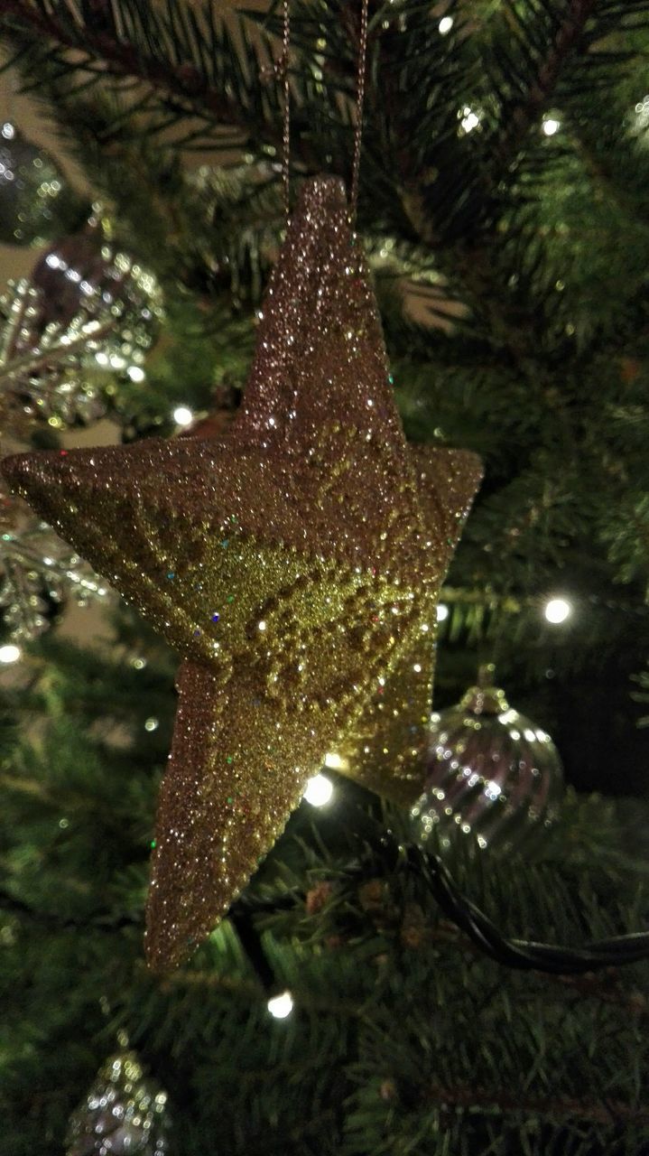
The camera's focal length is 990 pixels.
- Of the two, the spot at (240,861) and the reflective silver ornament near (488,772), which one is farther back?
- The reflective silver ornament near (488,772).
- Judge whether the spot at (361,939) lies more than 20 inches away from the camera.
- No.
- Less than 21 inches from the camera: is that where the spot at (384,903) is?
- Yes.
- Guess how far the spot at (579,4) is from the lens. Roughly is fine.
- 10 inches.
